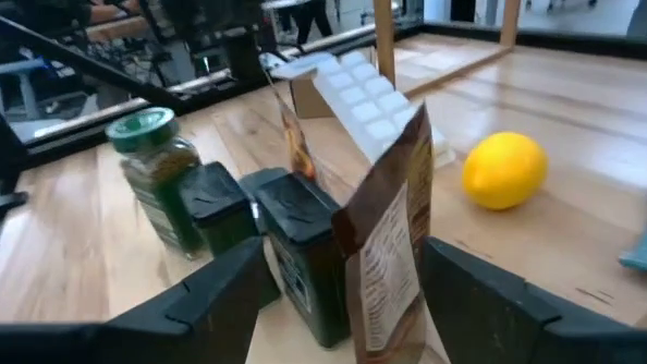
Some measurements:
Question: If this photo were mirrored top-to-bottom, would the packet at pixel (382, 221) appear on the left or right of the jar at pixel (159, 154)?
Answer: right

Question: To widen the gap between the jar and the packet at pixel (382, 221) by nudging only the packet at pixel (382, 221), which side of the packet at pixel (382, 221) do you touch, right or left, in the camera's view?
Answer: left

Question: Rejecting the object shown higher in the frame, which of the packet at pixel (382, 221) or the jar would be chosen?
Answer: the packet

Question: If you set aside whichever of the packet at pixel (382, 221) and the jar is farther from the camera, is the packet at pixel (382, 221) what remains?
Answer: yes

Question: If a robot cleared objects in order of distance from the camera, farthest first, would the jar be cleared before the packet at pixel (382, 221)?
Answer: yes

Question: If a waterline drawn on the image rose steadily from its bottom edge, which of the packet at pixel (382, 221) or the jar would it reach first?
Answer: the packet

